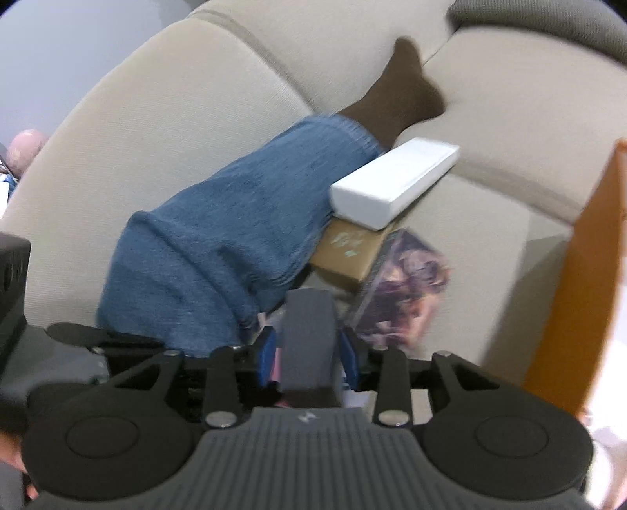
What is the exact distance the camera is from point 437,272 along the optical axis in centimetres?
22.6

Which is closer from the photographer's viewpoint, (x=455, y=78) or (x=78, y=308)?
(x=78, y=308)

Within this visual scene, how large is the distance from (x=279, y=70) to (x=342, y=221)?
23.4cm

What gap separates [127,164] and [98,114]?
0.075 metres

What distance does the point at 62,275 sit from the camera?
9.46 inches

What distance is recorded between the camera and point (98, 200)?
0.826 feet

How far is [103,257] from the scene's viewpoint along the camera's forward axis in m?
0.264

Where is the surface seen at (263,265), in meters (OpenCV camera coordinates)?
(-0.036, 0.004, 0.239)

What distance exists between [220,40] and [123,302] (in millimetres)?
321

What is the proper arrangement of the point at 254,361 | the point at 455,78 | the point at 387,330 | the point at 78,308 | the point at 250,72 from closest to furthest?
the point at 254,361, the point at 387,330, the point at 78,308, the point at 250,72, the point at 455,78

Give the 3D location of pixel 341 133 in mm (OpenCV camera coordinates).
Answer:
(35, -134, 291)

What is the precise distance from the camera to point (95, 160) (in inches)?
9.54

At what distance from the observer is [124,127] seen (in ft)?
0.828

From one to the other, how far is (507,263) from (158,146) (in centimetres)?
37.1

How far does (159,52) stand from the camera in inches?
9.96

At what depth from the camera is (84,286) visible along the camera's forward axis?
256 millimetres

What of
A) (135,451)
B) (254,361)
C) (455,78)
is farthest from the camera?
(455,78)

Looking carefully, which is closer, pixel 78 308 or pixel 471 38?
pixel 78 308

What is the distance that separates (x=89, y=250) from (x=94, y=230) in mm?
22

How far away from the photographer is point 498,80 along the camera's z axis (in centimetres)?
33.8

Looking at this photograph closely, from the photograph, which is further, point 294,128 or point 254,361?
point 294,128

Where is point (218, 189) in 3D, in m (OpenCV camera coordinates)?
(-0.077, -0.061, 0.242)

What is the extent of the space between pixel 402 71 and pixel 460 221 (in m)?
0.272
